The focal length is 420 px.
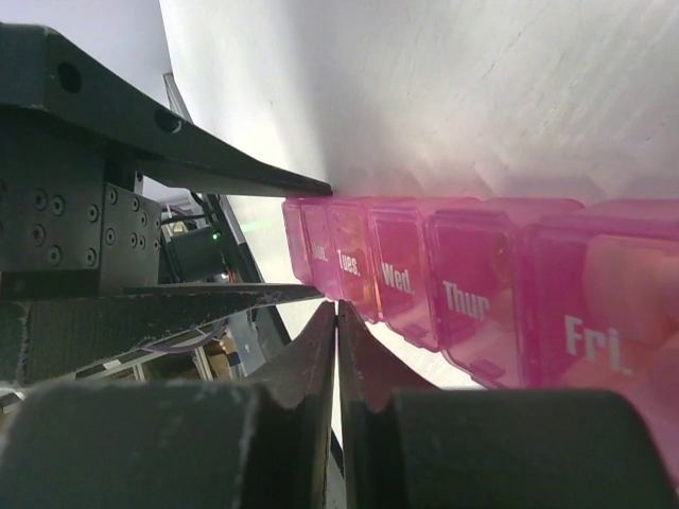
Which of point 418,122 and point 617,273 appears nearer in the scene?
point 617,273

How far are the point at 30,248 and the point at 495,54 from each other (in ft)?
0.420

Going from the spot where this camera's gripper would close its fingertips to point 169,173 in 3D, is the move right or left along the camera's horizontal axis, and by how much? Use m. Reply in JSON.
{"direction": "left", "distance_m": 0.063}

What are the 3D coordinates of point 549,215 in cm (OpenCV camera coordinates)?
(3.7, -0.8, 7.3)

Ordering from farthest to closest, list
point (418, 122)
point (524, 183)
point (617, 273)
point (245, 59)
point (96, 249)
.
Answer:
point (245, 59)
point (96, 249)
point (418, 122)
point (524, 183)
point (617, 273)

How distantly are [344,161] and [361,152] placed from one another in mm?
17

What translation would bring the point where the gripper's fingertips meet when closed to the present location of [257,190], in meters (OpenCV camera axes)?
(-0.034, -0.047, 0.026)

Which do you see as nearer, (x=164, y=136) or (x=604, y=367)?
(x=604, y=367)

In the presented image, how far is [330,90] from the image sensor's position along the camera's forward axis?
0.164 m

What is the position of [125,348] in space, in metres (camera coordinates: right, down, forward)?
(-0.067, 0.027, 0.127)

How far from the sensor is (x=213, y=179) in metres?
0.160

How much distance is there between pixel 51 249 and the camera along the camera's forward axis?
0.120 m

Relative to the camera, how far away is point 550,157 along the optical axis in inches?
3.36

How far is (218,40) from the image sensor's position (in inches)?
11.63

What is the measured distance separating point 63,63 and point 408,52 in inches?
3.57

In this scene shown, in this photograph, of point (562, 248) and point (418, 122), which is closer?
point (562, 248)

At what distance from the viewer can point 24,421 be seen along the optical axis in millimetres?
32

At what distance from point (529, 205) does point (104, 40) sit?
0.674m

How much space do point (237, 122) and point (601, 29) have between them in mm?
284

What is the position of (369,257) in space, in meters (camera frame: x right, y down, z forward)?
(0.009, -0.001, 0.131)

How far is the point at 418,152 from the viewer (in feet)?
0.409

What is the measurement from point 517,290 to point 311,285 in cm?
11.7

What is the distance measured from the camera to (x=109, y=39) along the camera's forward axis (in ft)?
1.870

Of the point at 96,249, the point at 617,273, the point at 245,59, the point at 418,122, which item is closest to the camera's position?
the point at 617,273

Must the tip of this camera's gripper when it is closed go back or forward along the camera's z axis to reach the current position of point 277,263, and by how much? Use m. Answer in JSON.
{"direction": "forward", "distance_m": 0.187}

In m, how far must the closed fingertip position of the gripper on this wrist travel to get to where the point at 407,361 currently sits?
0.045

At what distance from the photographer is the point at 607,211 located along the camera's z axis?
0.228ft
